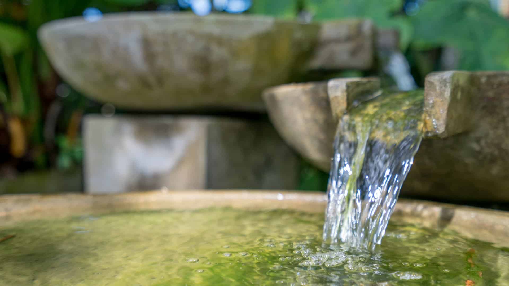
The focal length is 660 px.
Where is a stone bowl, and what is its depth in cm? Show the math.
Pixel: (196, 58)
Edges: (51, 60), (371, 53)
Size in pixels = √((371 - 51)² + (60 - 53)²) = 320 px
Actual size ≈ 53.2 cm
Depth = focal length × actual size / size in pixels = 660 × 53.2 / 320 = 109.7 cm
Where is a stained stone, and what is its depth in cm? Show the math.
Pixel: (184, 153)
Edges: (84, 150), (297, 156)
Size in pixels = √((297 - 84)² + (156 - 150)²) = 213 px
Actual size ≈ 38.9 cm
Depth = focal length × actual size / size in pixels = 660 × 38.9 / 213 = 120.5 cm
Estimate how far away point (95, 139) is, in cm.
127.6
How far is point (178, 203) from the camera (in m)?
0.889
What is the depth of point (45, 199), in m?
0.857
